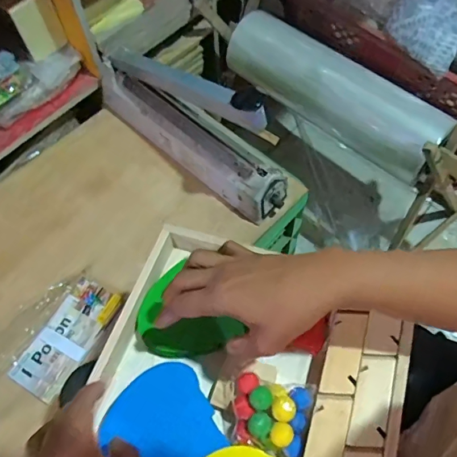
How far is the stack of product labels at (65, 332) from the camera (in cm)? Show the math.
Edges: (102, 287), (27, 390)
Real span ≈ 18.5 cm
Apparent span = √((102 - 27)² + (390 - 287)²) = 127 px
Focal length ≈ 450 px
Distance from the camera = focal length × real span / apparent span = 450 × 18.5 / 127 = 65.6 cm
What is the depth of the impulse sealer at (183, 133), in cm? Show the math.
Edges: (101, 80), (283, 204)
Real span ≈ 34.9 cm
Apparent span = √((283 - 101)² + (204 - 80)²) = 220 px
Distance from the camera = focal length × real span / apparent span = 450 × 34.9 / 220 = 71.4 cm
